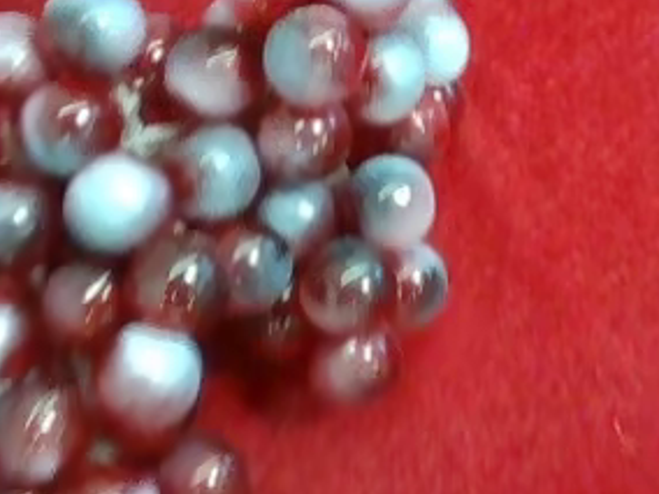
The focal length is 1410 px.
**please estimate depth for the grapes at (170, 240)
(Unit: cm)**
26.9

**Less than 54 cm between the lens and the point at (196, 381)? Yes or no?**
Yes

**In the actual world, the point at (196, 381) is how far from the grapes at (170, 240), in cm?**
2.7

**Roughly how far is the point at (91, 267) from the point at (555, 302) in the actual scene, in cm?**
10.0

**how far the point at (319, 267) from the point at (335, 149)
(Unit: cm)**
2.4

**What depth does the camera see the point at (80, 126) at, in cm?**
26.9

